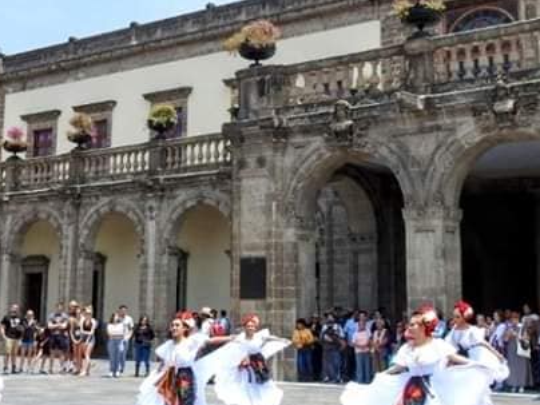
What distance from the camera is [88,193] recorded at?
1035 inches

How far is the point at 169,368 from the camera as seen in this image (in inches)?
392

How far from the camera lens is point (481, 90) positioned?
52.5ft

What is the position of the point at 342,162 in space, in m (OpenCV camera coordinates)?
(1.55, -0.86, 18.46)

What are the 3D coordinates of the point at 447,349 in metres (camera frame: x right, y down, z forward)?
(1.66, 1.37, 8.24)

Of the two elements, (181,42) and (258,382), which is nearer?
(258,382)

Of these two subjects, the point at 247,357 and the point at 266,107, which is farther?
the point at 266,107

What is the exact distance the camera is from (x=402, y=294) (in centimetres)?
2113

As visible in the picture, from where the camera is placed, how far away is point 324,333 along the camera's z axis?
18.2 m

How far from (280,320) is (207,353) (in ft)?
25.0

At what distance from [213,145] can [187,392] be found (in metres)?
14.8

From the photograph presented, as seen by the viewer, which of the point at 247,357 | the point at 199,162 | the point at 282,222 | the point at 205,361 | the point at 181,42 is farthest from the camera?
the point at 181,42

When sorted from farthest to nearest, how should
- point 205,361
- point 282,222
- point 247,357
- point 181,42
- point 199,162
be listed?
point 181,42
point 199,162
point 282,222
point 247,357
point 205,361

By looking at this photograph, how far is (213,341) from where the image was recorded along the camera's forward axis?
33.9 ft

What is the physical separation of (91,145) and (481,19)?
15.1 meters

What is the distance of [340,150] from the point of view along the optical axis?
17854 mm

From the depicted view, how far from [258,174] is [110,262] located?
11.1 meters

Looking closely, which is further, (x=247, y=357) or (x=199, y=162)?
(x=199, y=162)

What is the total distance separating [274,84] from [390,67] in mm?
2790

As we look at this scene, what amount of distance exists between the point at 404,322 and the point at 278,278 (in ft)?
9.06

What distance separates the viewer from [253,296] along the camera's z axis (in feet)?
61.4

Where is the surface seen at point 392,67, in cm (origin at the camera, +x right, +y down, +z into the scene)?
(249, -275, 1754)

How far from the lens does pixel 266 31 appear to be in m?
19.3
